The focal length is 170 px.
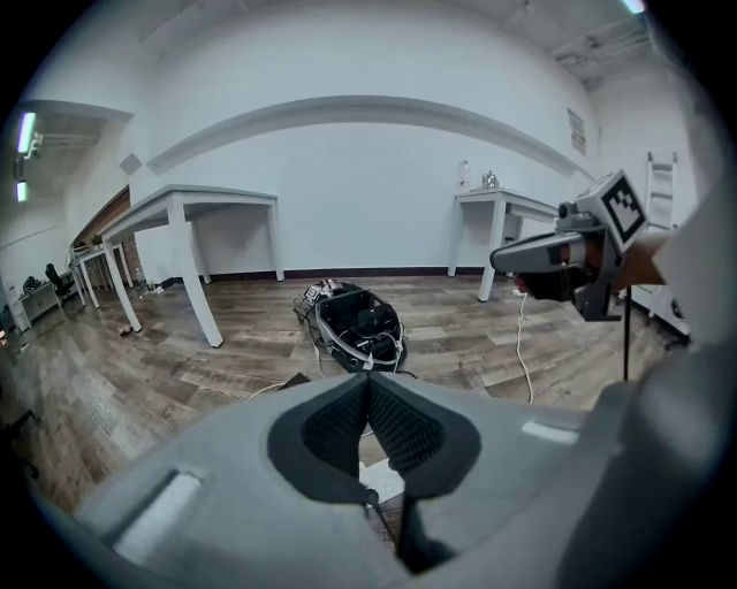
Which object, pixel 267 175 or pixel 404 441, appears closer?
pixel 404 441

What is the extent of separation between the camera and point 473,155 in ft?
3.798

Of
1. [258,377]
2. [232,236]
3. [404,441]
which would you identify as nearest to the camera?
[404,441]

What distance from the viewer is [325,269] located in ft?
5.024

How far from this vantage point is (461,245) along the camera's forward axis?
1.483m

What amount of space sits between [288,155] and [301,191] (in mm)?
328

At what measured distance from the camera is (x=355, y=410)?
90 millimetres

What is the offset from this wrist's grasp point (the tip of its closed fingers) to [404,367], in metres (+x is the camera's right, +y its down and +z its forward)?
(0.135, 0.244, 0.520)

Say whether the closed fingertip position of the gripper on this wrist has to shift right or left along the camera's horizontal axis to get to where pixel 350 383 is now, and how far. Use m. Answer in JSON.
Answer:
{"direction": "left", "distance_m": 0.018}

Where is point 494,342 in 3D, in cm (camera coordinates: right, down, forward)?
(61.7, 25.3, 71.9)

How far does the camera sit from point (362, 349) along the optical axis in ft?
2.073

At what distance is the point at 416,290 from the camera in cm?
128.2

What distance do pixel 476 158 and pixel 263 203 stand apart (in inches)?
71.10

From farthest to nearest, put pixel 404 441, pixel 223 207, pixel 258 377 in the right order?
1. pixel 223 207
2. pixel 258 377
3. pixel 404 441

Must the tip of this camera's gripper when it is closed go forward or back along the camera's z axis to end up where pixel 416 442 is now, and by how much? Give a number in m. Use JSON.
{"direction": "back", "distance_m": 0.045}

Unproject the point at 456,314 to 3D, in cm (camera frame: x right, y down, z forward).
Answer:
(52.7, 14.4, 96.1)

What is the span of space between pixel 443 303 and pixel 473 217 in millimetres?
921

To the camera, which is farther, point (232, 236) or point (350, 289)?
point (232, 236)

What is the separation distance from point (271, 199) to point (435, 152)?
140.2 centimetres

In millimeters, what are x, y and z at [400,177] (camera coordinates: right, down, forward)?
(263, -912, 1252)

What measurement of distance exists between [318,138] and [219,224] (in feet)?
3.896

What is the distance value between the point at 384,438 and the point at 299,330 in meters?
0.850

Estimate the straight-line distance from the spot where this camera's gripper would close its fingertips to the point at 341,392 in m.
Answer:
0.034

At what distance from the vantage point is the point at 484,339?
744 millimetres

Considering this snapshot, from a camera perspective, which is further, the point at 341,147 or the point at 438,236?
the point at 438,236

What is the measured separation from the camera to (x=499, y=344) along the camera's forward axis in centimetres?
70.0

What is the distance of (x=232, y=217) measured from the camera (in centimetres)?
129.0
